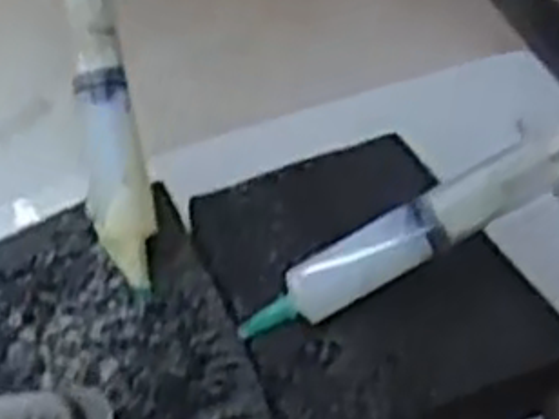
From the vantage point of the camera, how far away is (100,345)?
1.186ft

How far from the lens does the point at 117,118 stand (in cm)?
36.9

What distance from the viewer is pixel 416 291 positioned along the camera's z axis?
0.365 metres

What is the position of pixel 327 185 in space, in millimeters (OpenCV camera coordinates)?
(15, -7, 392)

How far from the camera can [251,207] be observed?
389mm

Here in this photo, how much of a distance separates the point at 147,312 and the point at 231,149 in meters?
0.102

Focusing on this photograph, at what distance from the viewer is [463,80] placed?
0.457m

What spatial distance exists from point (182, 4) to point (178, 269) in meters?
0.156

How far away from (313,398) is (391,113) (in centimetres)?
13.9

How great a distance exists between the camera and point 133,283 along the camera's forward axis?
14.46 inches

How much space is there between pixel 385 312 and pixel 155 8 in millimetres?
187

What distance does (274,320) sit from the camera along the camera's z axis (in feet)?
1.176

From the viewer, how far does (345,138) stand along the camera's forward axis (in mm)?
452

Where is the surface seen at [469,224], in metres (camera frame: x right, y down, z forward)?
(0.053, 0.004, 0.348)

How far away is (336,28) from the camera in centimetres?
48.2

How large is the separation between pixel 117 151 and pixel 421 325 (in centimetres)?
10.1

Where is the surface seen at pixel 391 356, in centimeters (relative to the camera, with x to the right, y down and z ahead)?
(3.2, 4.1, 35.4)

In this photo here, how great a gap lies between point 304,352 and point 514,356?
60 mm
